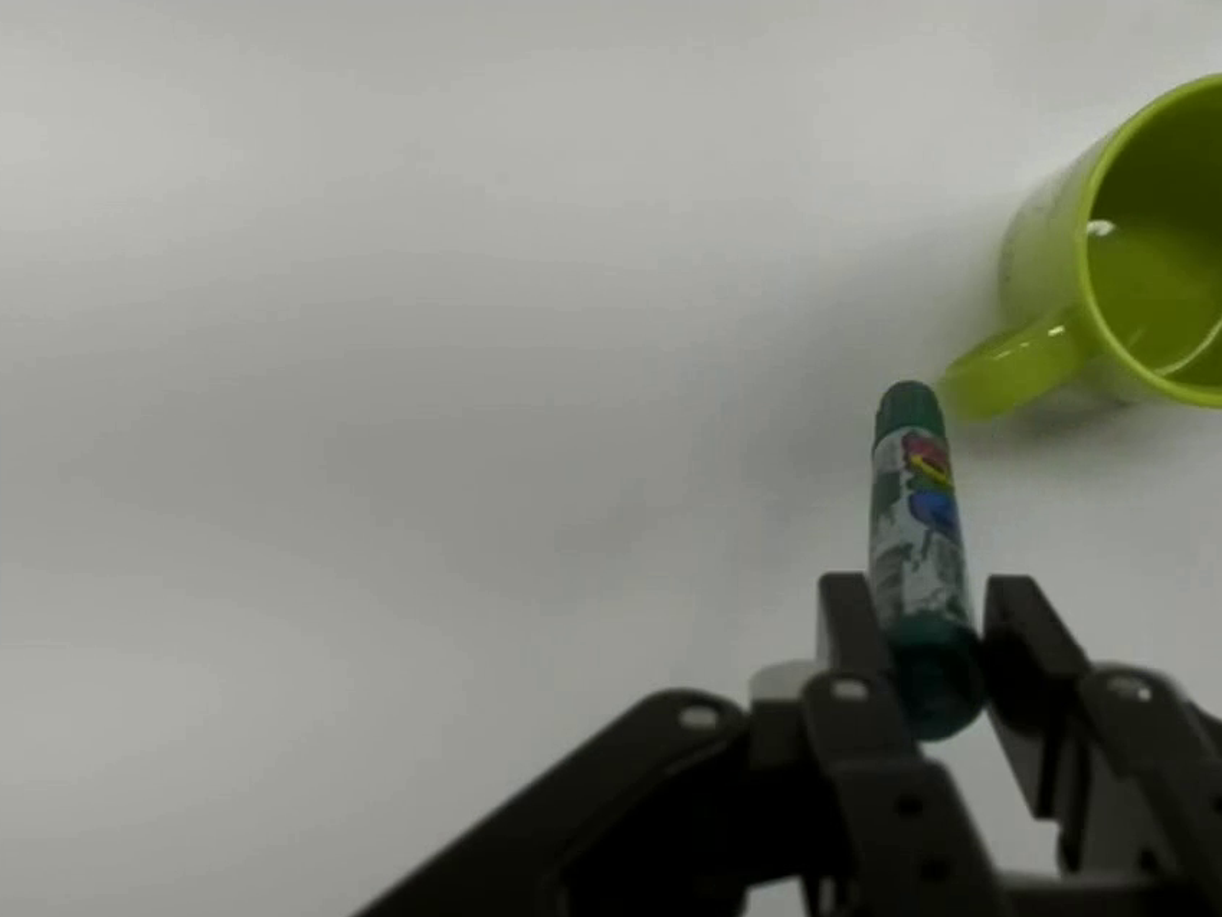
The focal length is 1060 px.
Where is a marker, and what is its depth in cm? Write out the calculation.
Location: (919, 524)
Endpoints: (868, 568), (964, 555)
Apparent span = √((964 - 868)² + (568 - 555)²) = 97 px
True span ≈ 1.7 cm
Distance from the camera = focal length · true span / apparent span = 1060 · 1.7 / 97 = 18.6 cm
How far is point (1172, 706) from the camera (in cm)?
12.5
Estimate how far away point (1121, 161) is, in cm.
33.2
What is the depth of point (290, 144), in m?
0.359
